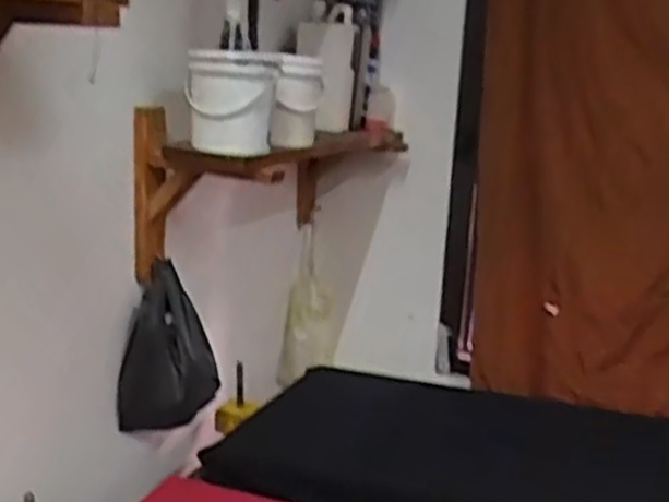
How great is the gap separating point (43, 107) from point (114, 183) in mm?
162

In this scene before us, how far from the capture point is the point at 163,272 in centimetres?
122.1

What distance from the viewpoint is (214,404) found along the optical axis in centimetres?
137.2

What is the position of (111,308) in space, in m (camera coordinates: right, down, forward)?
(-0.324, 0.083, 1.225)

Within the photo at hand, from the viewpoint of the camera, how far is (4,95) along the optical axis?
999 mm

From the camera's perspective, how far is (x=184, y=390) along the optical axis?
3.996 ft

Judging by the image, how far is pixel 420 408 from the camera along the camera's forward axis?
1.451 metres

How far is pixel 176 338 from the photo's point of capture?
1211 millimetres

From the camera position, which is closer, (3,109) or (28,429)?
(3,109)

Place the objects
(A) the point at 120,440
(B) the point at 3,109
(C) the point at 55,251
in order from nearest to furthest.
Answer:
(B) the point at 3,109
(C) the point at 55,251
(A) the point at 120,440

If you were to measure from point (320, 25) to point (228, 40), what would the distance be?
228 millimetres

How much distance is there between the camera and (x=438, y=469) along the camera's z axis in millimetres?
1450

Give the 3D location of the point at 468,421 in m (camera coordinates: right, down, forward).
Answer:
(0.222, 0.283, 1.405)

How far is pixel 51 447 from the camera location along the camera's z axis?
1.173 meters

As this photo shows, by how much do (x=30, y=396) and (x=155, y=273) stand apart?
0.240m

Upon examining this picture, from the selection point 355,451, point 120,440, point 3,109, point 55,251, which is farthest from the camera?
point 355,451

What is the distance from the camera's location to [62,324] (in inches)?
46.26

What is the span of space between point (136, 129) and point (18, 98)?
190 millimetres

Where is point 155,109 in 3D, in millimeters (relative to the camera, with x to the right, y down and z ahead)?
(-246, -194, 1156)

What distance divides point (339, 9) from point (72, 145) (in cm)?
56.0

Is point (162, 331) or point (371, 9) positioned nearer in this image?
point (162, 331)

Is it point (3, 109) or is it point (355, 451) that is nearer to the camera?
point (3, 109)

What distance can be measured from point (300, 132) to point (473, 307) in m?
0.641
